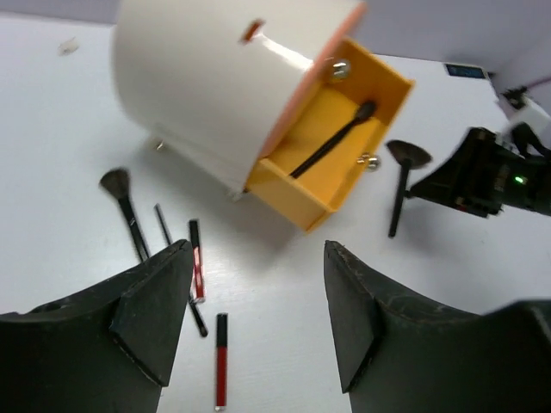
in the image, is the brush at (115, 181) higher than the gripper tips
yes

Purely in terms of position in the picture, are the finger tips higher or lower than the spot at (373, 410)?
higher

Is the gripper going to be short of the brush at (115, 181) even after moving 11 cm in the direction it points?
yes

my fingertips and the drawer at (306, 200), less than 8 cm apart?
no

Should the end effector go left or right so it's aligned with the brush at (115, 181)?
left

